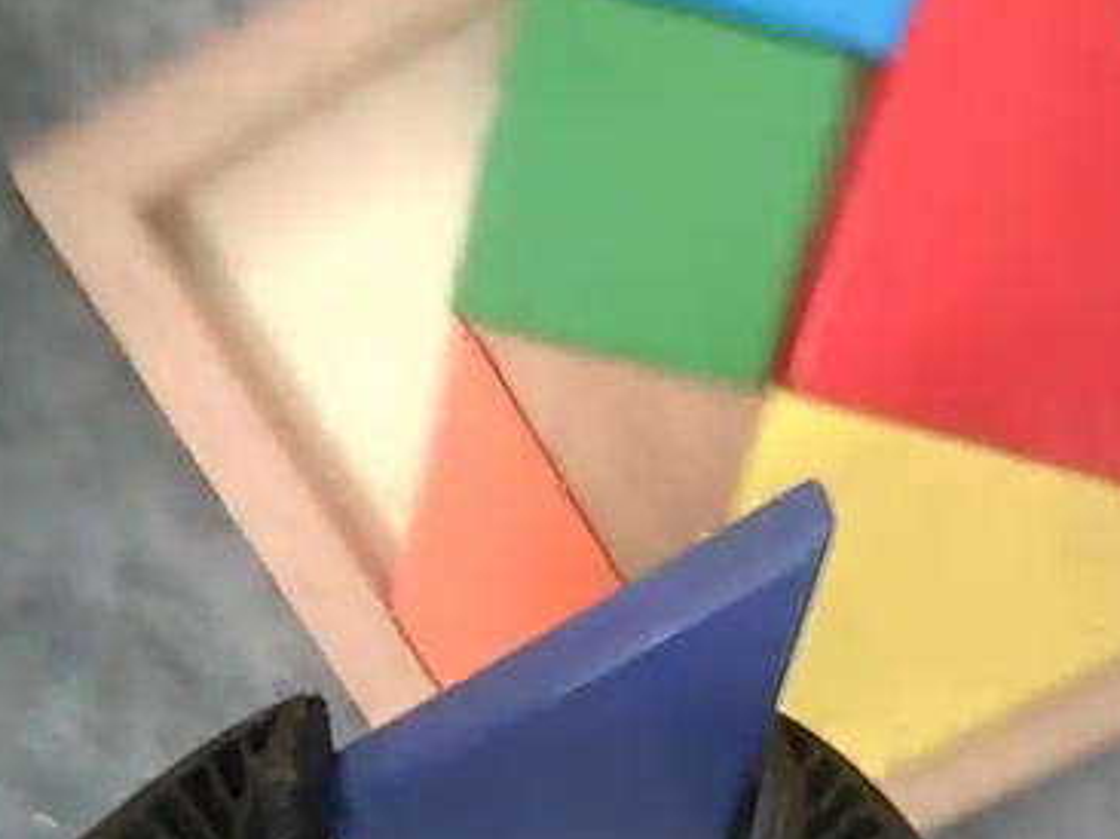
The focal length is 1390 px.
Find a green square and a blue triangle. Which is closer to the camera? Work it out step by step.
Green square: at (662, 151), depth ≈ 15.0 cm
Blue triangle: at (546, 809), depth ≈ 12.0 cm
Comparison: 12.0 < 15.0
Closer: blue triangle
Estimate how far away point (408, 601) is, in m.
0.165
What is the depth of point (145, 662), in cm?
17.7
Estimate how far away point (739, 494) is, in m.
0.160
